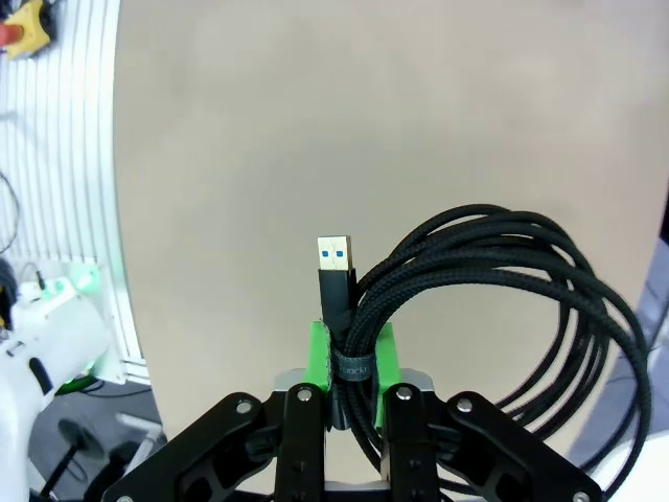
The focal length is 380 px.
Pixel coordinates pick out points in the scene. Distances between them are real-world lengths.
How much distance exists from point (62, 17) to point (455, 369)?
76.1cm

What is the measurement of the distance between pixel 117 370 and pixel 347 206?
55.7cm

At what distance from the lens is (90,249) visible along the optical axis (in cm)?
53.2

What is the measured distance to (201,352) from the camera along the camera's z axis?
0.404 meters

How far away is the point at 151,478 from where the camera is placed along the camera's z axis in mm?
72

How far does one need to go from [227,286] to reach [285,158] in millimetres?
141

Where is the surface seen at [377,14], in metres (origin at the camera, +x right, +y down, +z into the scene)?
(0.037, -0.208, 0.271)

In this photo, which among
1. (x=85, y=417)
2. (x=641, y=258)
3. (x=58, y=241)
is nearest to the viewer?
(x=641, y=258)

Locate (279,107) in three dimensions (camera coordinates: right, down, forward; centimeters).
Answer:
(-4.7, -13.2, 30.6)

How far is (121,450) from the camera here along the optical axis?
186.6cm

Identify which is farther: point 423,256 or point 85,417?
point 85,417

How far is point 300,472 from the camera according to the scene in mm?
77

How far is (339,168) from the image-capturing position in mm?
323

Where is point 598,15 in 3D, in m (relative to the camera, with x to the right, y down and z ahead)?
(0.261, -0.241, 0.246)

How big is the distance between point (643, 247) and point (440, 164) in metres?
0.267

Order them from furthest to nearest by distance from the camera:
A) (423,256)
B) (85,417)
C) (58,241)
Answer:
(85,417), (58,241), (423,256)

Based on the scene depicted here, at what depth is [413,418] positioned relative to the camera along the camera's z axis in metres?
0.093

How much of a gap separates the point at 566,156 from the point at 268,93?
0.280 metres

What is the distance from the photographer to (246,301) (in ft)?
1.231

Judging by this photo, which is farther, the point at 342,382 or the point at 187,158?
the point at 187,158

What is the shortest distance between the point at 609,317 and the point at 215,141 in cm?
32.0

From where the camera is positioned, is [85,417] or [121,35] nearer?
[121,35]

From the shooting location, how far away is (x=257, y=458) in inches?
3.89
